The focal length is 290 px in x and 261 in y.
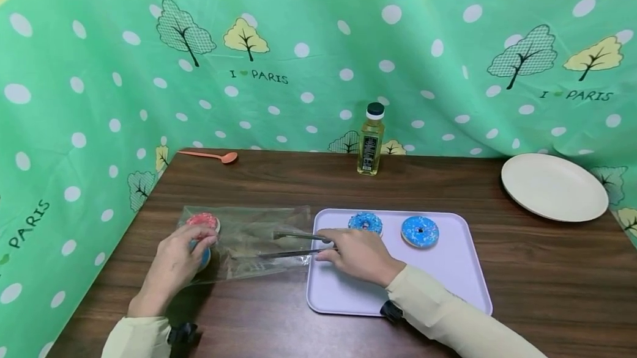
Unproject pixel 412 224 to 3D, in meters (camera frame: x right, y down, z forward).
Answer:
(0.181, 0.096, 0.545)

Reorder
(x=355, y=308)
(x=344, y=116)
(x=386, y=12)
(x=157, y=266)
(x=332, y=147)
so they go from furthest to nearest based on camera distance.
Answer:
(x=332, y=147), (x=344, y=116), (x=355, y=308), (x=157, y=266), (x=386, y=12)

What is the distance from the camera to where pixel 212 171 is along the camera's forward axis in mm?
717

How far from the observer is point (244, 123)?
671mm

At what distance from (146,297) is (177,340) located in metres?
0.081

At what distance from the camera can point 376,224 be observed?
551 millimetres

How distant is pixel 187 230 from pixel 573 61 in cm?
71.6

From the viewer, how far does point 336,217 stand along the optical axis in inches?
22.60

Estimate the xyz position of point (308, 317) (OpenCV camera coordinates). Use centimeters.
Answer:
(-1.6, 25.2, 47.4)

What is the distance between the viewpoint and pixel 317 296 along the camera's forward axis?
0.492 m

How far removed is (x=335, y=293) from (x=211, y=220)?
0.290 metres

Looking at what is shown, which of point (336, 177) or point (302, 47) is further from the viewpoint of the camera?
point (336, 177)

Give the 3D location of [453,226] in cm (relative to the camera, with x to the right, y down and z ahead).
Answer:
(26.4, 10.3, 55.4)

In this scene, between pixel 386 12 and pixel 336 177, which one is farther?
pixel 336 177

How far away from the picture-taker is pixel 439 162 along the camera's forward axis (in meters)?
0.692

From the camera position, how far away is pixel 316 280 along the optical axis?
511mm

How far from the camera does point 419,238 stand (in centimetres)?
52.6

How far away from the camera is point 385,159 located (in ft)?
2.344

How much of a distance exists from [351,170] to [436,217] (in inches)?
8.95

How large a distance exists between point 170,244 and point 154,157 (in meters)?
0.329

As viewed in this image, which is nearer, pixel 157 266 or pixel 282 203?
pixel 157 266

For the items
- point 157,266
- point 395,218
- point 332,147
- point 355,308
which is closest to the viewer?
point 157,266

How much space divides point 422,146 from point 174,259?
1.863 ft
